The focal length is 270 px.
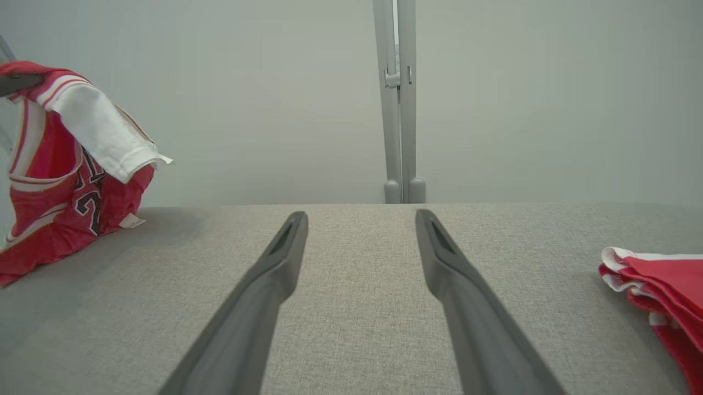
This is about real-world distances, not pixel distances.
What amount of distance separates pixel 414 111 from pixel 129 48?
550 mm

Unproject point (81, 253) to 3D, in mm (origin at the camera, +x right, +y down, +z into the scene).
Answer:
(-392, 82, 376)

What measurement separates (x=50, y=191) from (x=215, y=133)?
0.292m

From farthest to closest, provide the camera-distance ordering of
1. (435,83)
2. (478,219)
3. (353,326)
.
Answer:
(435,83) → (478,219) → (353,326)

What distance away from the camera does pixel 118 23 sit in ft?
1.541

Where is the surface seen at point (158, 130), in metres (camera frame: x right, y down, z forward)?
(-0.417, -0.145, 0.578)

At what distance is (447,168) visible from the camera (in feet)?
1.702

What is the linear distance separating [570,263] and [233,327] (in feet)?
0.997

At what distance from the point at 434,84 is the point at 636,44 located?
0.309 metres

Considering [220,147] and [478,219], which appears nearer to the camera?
[478,219]

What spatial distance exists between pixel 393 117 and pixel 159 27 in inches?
17.60

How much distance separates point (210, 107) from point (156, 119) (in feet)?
0.472

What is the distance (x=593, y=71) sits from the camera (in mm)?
409

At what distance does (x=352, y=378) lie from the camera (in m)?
0.192

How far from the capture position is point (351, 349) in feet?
0.694

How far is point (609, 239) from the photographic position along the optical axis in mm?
272

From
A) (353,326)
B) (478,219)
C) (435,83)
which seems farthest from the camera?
(435,83)

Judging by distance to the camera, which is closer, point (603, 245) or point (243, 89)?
point (603, 245)

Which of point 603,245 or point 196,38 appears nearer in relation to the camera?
point 603,245

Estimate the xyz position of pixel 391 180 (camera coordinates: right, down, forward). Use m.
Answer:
(0.083, -0.033, 0.538)

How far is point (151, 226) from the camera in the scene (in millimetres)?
410

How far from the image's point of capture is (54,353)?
0.236m

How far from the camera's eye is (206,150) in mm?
581
